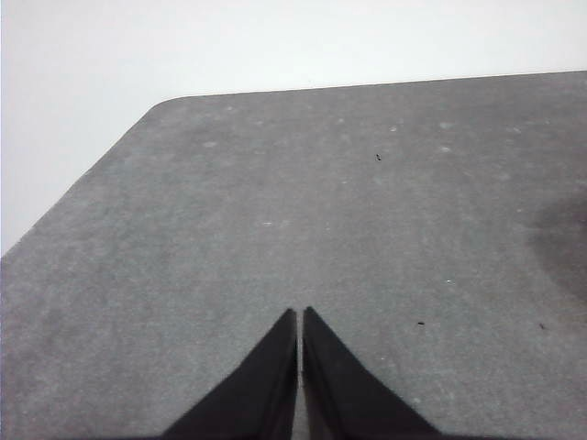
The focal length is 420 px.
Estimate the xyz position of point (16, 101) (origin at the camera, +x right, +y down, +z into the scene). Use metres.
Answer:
(-0.484, -0.204, 0.713)

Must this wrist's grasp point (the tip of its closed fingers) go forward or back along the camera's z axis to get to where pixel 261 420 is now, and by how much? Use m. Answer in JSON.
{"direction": "back", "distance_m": 0.051}

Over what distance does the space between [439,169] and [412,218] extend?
100mm

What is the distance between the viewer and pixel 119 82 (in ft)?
2.278

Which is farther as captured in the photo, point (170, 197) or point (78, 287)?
point (170, 197)

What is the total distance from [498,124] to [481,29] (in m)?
0.209

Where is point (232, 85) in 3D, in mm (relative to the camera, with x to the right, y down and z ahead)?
(-112, -223, 689)

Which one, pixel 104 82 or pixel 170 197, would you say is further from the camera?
pixel 104 82

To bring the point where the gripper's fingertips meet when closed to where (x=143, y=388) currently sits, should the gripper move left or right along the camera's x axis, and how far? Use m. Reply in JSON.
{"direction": "left", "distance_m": 0.092}

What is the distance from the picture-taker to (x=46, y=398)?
0.796 ft

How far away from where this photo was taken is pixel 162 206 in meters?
0.414

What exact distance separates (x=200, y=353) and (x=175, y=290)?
66 mm

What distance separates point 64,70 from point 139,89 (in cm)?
12.3

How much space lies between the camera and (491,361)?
24.0cm

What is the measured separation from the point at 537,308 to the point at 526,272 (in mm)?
36

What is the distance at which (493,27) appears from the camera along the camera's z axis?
0.633 m

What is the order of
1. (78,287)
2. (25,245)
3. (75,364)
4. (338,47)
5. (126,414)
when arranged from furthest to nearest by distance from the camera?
(338,47) → (25,245) → (78,287) → (75,364) → (126,414)

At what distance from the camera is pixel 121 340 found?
27.5cm

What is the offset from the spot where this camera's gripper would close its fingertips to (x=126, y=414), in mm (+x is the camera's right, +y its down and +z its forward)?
(-97, 77, 107)

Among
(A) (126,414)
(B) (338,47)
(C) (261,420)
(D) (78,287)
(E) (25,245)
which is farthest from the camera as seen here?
(B) (338,47)

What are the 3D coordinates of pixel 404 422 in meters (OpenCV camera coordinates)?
(0.017, 0.033, 0.069)

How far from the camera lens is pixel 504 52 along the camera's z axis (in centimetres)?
65.1

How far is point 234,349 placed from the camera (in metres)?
0.261

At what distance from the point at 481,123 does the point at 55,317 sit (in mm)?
498

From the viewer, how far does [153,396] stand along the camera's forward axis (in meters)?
0.238

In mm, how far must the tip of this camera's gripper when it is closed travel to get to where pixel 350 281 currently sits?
185

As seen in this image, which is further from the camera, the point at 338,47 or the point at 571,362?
the point at 338,47
